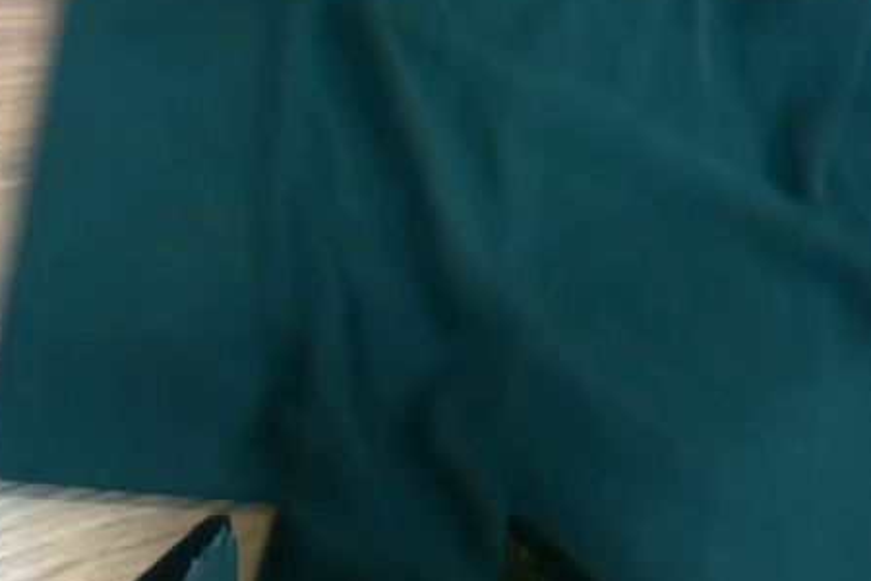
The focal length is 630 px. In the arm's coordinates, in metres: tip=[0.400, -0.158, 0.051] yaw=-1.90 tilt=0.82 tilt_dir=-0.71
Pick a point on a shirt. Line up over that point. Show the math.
Shirt: pixel (568, 264)
Where the gripper would land: (286, 534)
Gap right in the image: about 0.079 m
Gap up in the image: about 0.076 m
Image right, in the arm's axes = (cos(yaw), sin(yaw)) = (cos(-1.90), sin(-1.90)) = (-0.323, -0.946)
Image up, in the arm's axes = (-sin(yaw), cos(yaw)) = (0.946, -0.323)
Move = gap right * image right + gap up * image up = 0.079 * (-0.323, -0.946) + 0.076 * (0.946, -0.323) = (0.046, -0.099) m
Target = tip + move = (0.400, -0.158) + (0.046, -0.099) = (0.446, -0.257) m
Length of the move = sqrt(0.046^2 + (-0.099)^2) = 0.109 m
Lined up already (within 0.02 m)? 0.109 >= 0.02, so no
